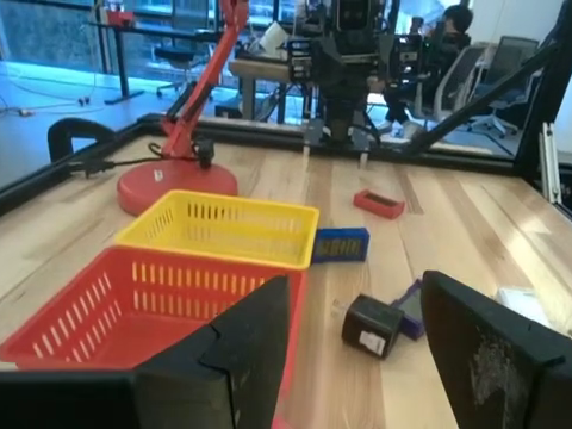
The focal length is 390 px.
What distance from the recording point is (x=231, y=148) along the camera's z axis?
0.749 m

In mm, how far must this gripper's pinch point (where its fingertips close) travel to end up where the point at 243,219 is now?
312

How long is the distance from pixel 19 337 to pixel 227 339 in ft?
0.688

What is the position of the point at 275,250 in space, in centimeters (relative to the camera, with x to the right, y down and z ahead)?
(-1.0, 3.9, 41.9)

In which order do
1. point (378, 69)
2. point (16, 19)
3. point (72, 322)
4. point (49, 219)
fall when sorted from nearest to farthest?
point (72, 322) < point (49, 219) < point (378, 69) < point (16, 19)

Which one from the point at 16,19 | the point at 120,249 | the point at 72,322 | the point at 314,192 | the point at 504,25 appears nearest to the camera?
the point at 72,322

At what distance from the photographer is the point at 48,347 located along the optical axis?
0.242 meters

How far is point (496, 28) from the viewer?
13.582ft

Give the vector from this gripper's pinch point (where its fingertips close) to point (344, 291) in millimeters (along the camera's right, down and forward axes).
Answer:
(37, 54, 263)

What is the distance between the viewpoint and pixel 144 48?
484.5cm

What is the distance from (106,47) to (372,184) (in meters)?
5.111

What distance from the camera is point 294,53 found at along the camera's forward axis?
1.755 feet

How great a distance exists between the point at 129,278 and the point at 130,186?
0.712 ft

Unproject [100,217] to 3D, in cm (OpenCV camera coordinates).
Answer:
(-21.5, 0.3, 47.4)

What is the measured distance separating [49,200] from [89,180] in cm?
7.4

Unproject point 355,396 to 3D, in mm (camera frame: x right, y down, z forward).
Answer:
(49, 127, 265)

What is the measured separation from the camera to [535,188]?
66.9 cm

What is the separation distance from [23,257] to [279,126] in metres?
0.562

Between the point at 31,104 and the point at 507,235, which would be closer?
the point at 507,235

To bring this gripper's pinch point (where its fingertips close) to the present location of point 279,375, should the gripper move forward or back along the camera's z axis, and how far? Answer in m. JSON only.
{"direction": "back", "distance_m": 0.020}

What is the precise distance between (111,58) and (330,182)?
5084 mm

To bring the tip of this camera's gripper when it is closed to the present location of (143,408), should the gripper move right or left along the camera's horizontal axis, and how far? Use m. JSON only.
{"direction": "left", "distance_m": 0.035}

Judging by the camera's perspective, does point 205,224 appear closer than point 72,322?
No

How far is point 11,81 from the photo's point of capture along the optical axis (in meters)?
4.827

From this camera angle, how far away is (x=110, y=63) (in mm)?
4885

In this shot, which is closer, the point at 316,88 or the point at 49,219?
the point at 49,219

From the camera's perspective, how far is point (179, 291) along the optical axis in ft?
1.019
